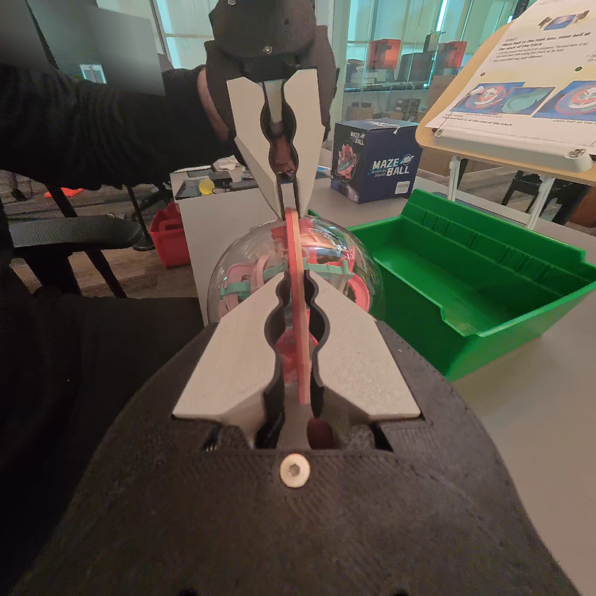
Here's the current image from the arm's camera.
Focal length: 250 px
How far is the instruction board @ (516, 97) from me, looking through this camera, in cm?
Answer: 37.1
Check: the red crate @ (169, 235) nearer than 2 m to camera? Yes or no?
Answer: yes
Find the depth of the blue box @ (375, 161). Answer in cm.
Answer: 59.9
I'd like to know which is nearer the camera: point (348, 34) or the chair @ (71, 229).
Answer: chair @ (71, 229)
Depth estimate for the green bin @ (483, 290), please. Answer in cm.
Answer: 36.6
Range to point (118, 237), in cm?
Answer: 38.4
